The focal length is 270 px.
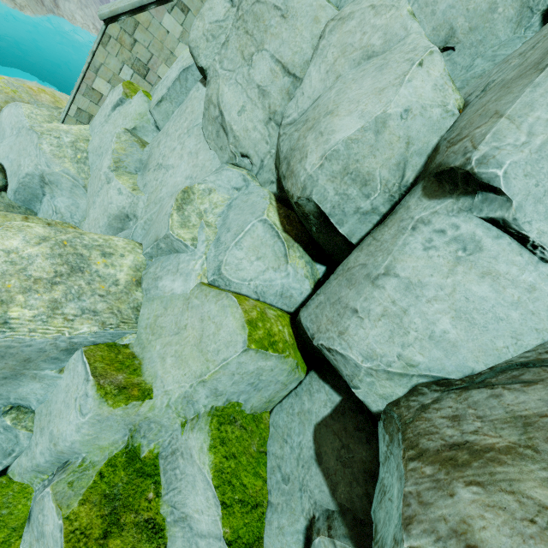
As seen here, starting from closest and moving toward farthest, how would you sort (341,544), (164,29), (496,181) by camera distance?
(496,181), (341,544), (164,29)

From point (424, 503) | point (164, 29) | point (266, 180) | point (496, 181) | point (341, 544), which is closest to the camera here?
point (424, 503)

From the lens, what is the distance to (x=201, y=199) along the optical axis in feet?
13.9

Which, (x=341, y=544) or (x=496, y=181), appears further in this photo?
(x=341, y=544)

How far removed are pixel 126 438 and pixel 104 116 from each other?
8.45 meters

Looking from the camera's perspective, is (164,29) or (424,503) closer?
(424,503)

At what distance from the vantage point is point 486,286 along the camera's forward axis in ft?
6.23

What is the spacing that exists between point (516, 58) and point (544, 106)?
0.98 m

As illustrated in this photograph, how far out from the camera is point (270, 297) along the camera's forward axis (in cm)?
374

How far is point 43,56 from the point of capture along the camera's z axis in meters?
25.0

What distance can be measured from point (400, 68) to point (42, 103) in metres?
23.6

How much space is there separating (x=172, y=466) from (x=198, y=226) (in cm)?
302

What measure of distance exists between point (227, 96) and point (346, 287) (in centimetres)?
383

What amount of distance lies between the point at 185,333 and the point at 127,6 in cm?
986

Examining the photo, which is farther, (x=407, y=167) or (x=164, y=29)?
(x=164, y=29)

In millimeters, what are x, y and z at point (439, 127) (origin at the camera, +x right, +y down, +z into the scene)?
(1449, -1284, 2396)

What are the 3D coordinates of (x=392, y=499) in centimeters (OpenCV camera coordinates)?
(77, 147, 179)

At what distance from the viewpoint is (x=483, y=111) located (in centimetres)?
196

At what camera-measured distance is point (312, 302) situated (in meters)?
3.12

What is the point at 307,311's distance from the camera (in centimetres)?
313

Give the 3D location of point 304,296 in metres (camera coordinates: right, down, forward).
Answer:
(0.42, 0.31, 3.75)

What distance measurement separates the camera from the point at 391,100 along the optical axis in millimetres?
2332

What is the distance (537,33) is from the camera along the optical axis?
7.17 ft
